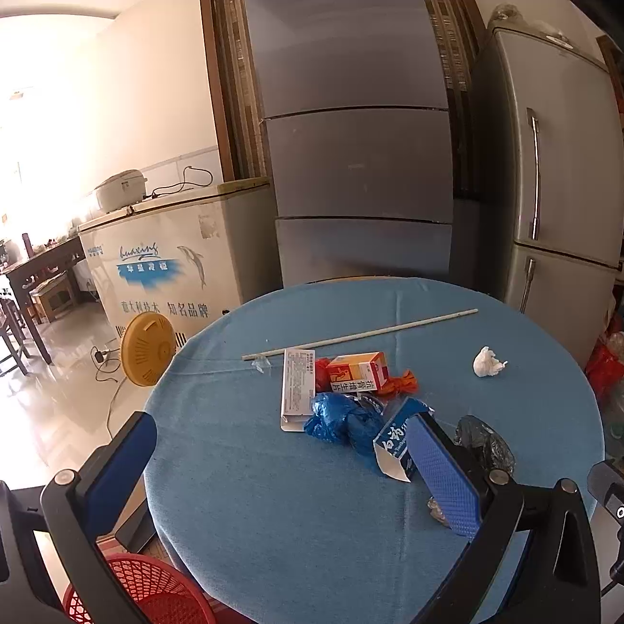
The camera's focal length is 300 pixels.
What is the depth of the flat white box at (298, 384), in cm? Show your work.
Actual size ≈ 12.4 cm
Edge pixels: (296, 432), (301, 349)
Apparent size = sqrt((301 - 296)^2 + (432 - 349)^2) = 83 px
Distance = focal length * actual size / apparent size = 300 * 12.4 / 83 = 44.8 cm
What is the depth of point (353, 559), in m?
0.231
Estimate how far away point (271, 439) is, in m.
0.390
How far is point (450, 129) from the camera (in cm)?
56.5
